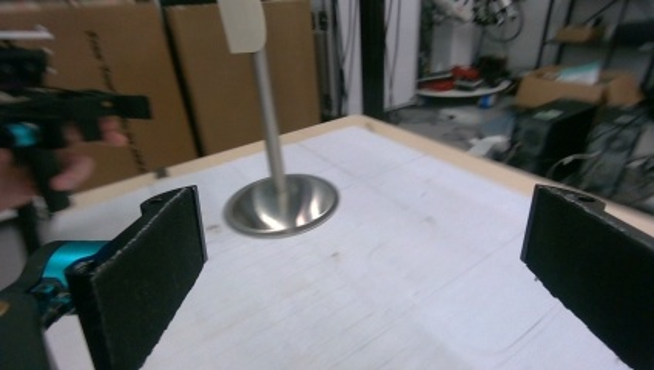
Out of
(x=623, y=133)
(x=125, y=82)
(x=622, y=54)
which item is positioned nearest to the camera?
(x=623, y=133)

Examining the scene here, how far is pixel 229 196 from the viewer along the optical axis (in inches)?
18.29

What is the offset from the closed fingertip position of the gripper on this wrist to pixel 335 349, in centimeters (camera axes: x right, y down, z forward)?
(-0.2, 11.6, 13.6)

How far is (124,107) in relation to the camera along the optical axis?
331mm

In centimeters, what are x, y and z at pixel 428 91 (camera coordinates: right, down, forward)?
(83.8, -76.7, 276.5)

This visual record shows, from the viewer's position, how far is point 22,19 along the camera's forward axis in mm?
1346

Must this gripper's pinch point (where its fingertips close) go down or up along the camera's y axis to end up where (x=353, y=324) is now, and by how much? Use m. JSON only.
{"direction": "down", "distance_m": 0.105}

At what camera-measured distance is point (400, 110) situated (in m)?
2.79

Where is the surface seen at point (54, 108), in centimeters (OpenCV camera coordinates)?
(-24.7, -6.9, 30.2)

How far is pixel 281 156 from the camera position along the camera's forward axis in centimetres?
41.4

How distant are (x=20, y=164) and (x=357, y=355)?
0.35 m

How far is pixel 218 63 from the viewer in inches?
67.59

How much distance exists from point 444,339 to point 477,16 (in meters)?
2.92

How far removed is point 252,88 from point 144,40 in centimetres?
55.6

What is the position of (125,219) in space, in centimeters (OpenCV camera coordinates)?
(-26.0, 4.6, 43.2)

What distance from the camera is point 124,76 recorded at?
1608 millimetres

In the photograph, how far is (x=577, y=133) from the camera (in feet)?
4.96

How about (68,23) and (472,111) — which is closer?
(68,23)

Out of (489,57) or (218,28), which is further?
(489,57)

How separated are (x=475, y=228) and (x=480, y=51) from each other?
330.9cm

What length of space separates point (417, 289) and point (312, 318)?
94 mm

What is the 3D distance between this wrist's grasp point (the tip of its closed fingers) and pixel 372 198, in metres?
0.32

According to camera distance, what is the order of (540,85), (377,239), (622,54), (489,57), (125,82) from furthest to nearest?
(489,57) → (622,54) → (540,85) → (125,82) → (377,239)

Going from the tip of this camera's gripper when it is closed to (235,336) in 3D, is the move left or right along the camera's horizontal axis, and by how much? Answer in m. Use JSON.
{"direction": "left", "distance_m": 0.081}

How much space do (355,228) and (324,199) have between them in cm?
6.8

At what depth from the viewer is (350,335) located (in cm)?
25.8
